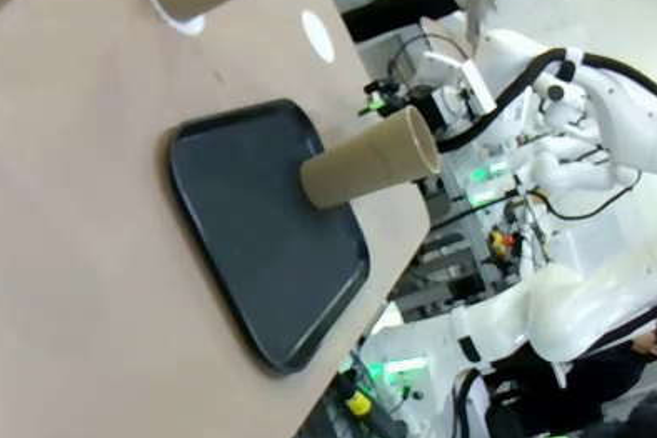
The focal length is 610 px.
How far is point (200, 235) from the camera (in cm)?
52.3
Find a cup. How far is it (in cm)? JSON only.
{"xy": [394, 150], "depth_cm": 68.5}
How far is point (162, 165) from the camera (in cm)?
52.5
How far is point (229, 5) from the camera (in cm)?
74.0
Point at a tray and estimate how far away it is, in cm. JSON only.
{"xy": [290, 262], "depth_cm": 66.9}
